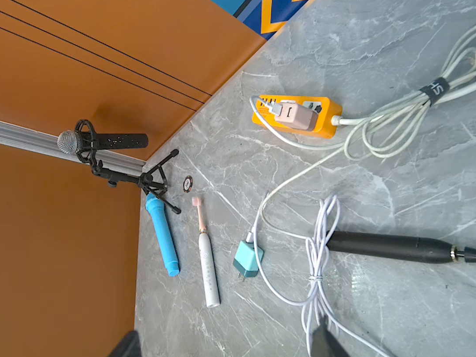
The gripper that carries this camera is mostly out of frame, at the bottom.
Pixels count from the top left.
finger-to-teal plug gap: 0.389 metres.
